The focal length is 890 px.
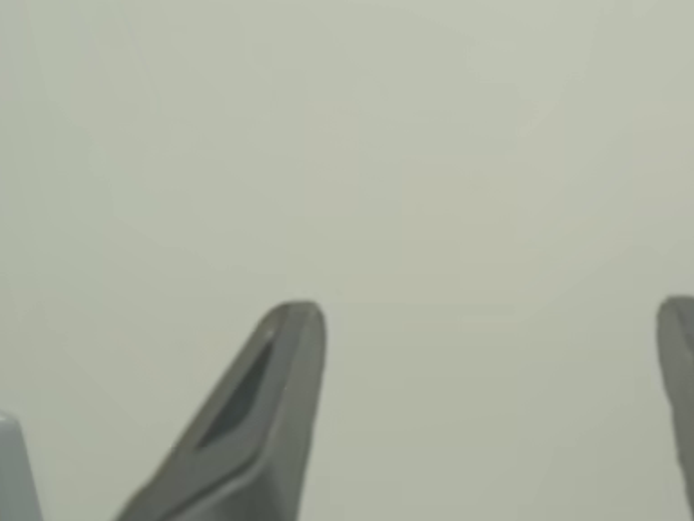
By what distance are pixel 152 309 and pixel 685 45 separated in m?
0.473

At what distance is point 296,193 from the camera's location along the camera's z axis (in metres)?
0.710

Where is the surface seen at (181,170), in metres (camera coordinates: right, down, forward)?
(-0.122, -0.069, 0.711)

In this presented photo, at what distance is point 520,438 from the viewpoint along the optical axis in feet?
2.532

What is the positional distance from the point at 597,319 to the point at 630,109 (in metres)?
0.181

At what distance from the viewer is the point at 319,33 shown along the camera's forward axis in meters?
0.666

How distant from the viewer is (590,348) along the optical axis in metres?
0.736

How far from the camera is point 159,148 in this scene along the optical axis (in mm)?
707

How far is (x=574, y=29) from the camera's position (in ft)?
2.124

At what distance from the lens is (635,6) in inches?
25.09

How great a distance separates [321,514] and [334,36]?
419 millimetres

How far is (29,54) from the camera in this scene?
69.1 cm

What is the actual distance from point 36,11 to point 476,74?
0.319 metres

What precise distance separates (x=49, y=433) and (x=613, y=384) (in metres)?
0.484

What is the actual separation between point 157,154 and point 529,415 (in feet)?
1.230

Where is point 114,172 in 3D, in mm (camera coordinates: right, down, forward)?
(-172, -68, 716)

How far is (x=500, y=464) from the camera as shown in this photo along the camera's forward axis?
0.782m

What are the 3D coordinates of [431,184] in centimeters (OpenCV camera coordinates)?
(6.9, -6.0, 69.8)
